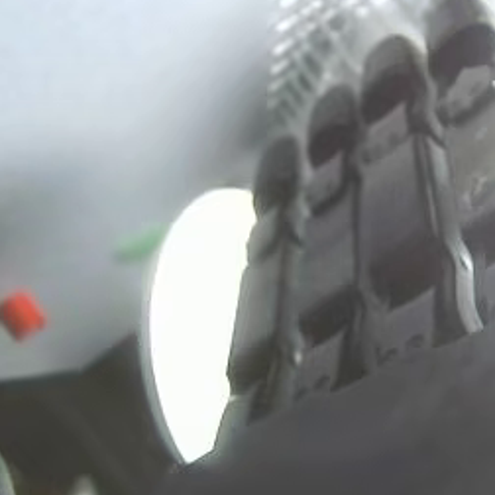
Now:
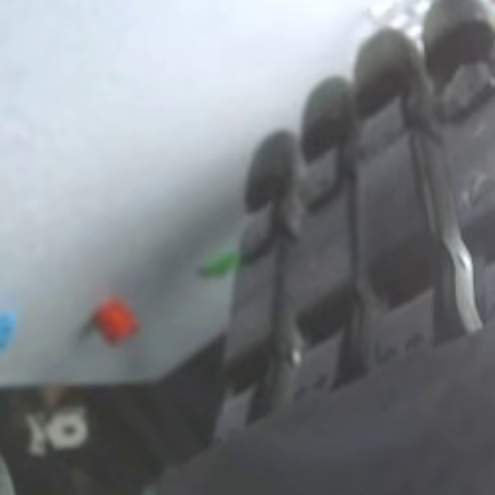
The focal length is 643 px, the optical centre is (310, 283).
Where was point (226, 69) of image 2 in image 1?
[119, 32]
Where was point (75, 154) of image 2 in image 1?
out of view
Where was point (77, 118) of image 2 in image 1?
out of view
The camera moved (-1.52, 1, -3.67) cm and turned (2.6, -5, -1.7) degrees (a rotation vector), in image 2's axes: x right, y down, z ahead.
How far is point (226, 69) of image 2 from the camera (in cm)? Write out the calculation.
Same point in image 1: (119, 32)
Lens distortion: small
Corrected for the turn = (119, 32) rotated by (-2.6, 5, 1.7) degrees = (188, 65)
Disparity in x = 188 − 226 = -38 px
Pixels from centre = 188 − 310 = -122 px
Depth = (focal length × move right − pixels from centre × move ahead) ÷ disparity = (643 × (-1.52) − (-122) × (-3.67)) ÷ (-38) = (-977.36 − 447.74) ÷ (-38) = -1425.1 ÷ (-38) = 37.5 cm
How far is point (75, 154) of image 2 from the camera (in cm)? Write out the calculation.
Same point in image 1: out of view, so can't triangulate
Estimated depth ≈ 34.7 cm
